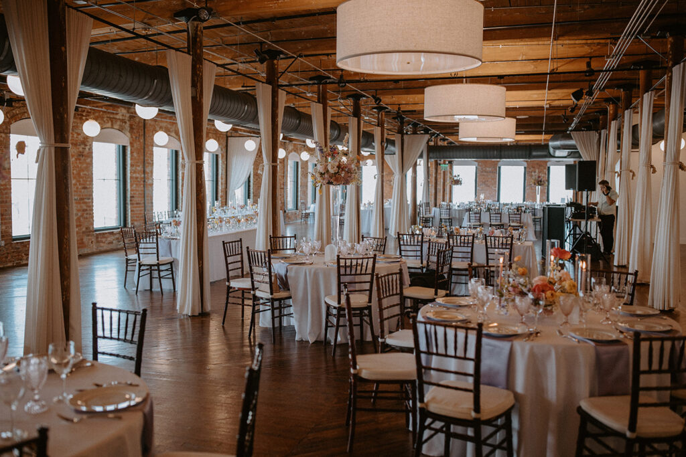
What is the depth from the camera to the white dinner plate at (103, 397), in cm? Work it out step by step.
Edges: (68, 404), (148, 392)
Real span across the line of sight ≈ 34.0 cm
Apparent span = √((148 − 68)² + (404 − 392)²) = 81 px
Focal length ≈ 570 px
Distance from the camera = focal length × real span / apparent span = 570 × 34.0 / 81 = 239.3 cm
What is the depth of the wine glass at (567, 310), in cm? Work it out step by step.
Edges: (566, 293), (566, 325)
Real span across the line of sight ≈ 19.9 cm
Apparent span = 325 − 293 = 32 px
Distance from the camera = focal length × real span / apparent span = 570 × 19.9 / 32 = 354.5 cm
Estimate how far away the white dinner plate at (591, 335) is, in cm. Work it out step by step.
Edges: (567, 331), (622, 338)
Real span across the line of sight ≈ 32.5 cm
Apparent span = √((622 − 567)² + (338 − 331)²) = 55 px
Distance from the camera = focal length × real span / apparent span = 570 × 32.5 / 55 = 336.8 cm
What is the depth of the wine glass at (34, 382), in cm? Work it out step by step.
Edges: (33, 354), (33, 414)
Real span across the line of sight ≈ 23.7 cm
Apparent span = 414 − 354 = 60 px
Distance from the camera = focal length × real span / apparent span = 570 × 23.7 / 60 = 225.2 cm
